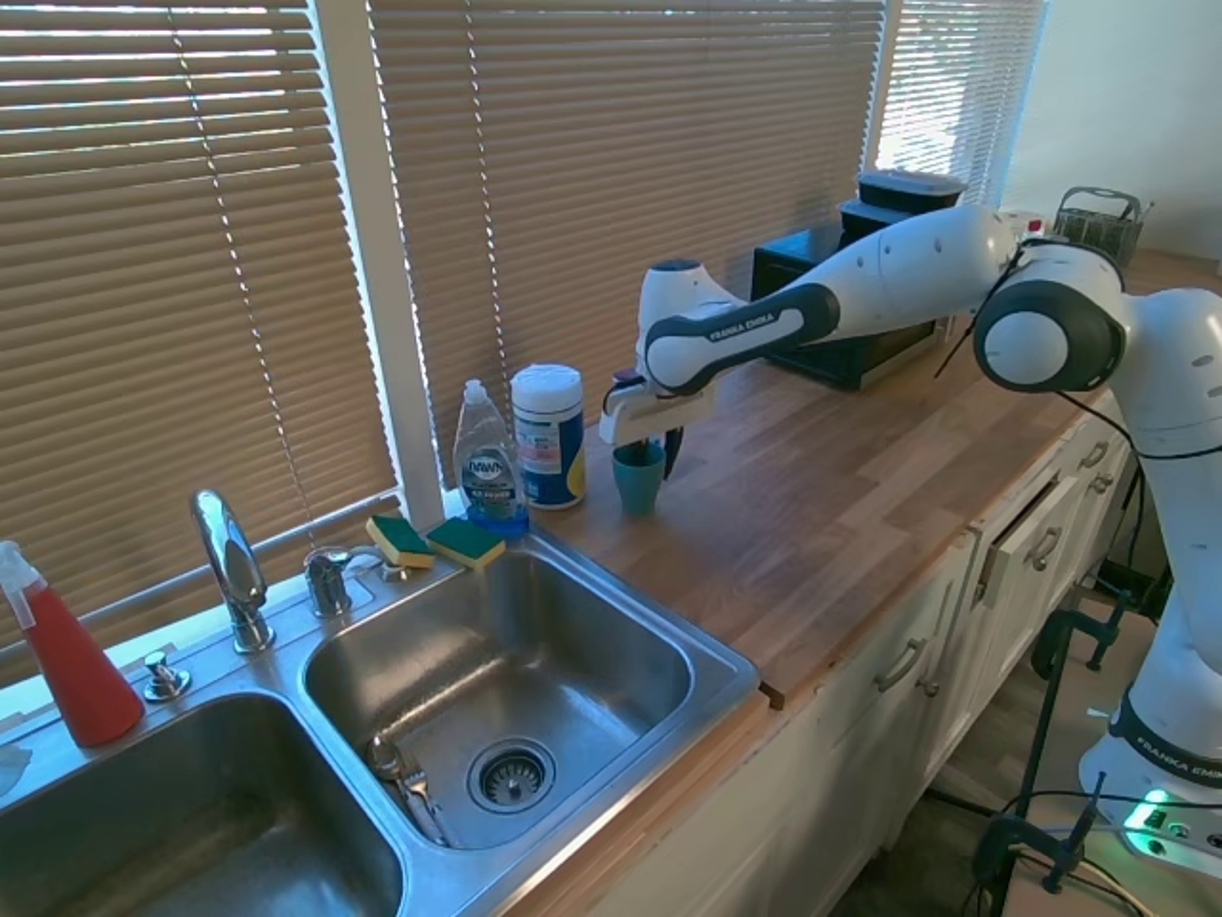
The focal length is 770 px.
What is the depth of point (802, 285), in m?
0.83
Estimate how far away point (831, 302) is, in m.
0.81
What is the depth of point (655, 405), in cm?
111.0
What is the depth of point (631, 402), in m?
1.07
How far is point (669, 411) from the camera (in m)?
1.13
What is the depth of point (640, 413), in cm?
109.9
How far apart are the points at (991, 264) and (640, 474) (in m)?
0.58
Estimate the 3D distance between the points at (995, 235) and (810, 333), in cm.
19.6
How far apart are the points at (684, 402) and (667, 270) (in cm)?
21.7
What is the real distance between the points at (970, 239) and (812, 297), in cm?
15.8
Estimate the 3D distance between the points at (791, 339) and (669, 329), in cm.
15.4
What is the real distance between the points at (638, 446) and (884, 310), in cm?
43.3
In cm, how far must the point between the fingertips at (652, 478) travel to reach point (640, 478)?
4.0
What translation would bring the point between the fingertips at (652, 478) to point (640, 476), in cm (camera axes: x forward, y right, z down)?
-3.7, -1.9, -0.4
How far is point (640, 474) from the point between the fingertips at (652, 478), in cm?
4.5
